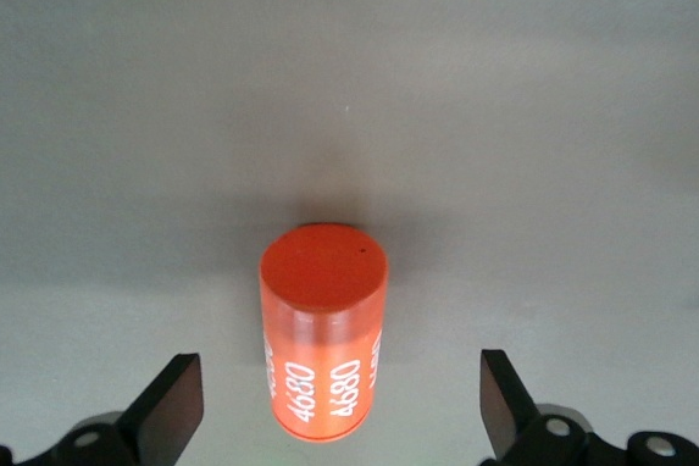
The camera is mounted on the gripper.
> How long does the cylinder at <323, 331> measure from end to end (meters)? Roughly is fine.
0.09 m
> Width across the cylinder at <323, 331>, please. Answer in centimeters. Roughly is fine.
4 cm
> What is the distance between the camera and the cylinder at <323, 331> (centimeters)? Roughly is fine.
16 cm
